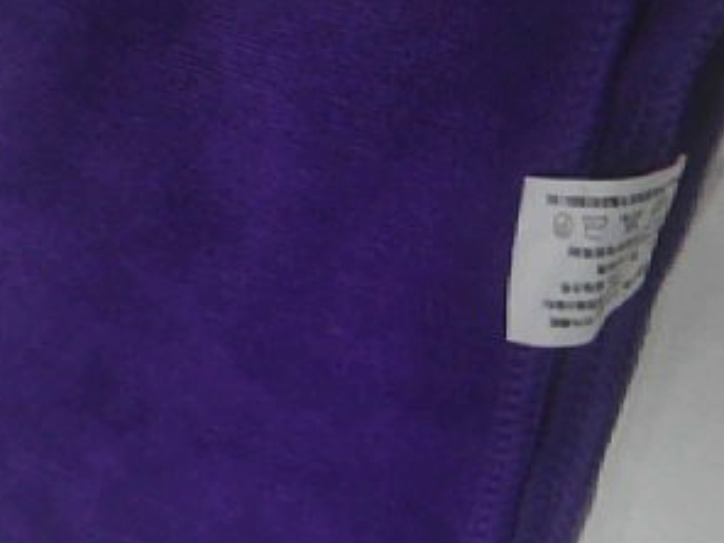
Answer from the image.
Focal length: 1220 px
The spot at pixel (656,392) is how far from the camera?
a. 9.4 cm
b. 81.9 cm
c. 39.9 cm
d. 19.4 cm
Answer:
d. 19.4 cm
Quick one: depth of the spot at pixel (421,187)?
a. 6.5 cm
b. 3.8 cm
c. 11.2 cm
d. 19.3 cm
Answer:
d. 19.3 cm
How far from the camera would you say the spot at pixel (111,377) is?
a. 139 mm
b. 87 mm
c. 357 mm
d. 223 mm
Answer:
d. 223 mm
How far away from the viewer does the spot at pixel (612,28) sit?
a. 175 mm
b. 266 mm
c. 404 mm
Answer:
a. 175 mm
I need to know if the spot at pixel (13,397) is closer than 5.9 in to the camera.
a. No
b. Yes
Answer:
a. No
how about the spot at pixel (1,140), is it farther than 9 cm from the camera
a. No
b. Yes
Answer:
b. Yes
